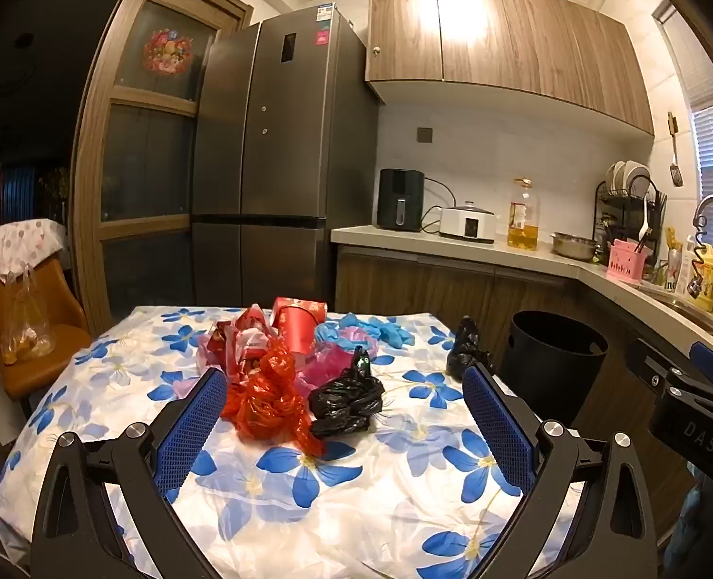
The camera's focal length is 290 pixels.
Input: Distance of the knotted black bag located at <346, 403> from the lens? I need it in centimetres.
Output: About 27.4 centimetres from the camera.
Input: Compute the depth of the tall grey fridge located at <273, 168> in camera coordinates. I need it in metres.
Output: Looks like 1.005 metres.
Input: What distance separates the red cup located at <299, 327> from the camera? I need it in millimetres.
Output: It's roughly 415 millimetres from the lens.
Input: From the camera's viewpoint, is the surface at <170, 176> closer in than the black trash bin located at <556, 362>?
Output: No.
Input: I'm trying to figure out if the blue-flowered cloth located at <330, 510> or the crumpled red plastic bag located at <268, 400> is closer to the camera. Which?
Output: The blue-flowered cloth is the nearer one.
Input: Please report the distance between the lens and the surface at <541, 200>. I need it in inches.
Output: It's about 51.1 inches away.
